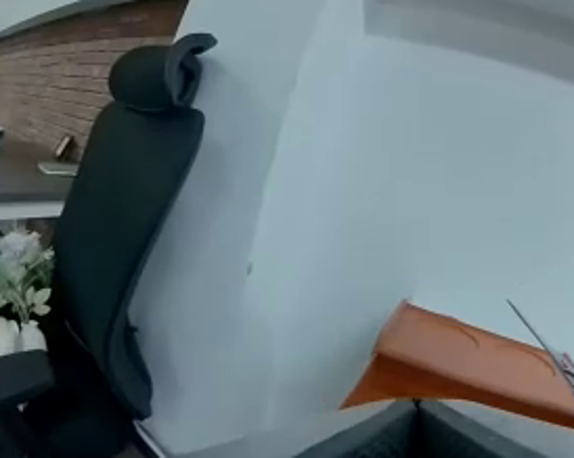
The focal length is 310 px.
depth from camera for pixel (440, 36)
25.4in

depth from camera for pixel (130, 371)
24.6in

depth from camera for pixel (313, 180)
31.3in

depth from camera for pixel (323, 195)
31.9in

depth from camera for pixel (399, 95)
27.7in

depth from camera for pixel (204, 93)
29.5in

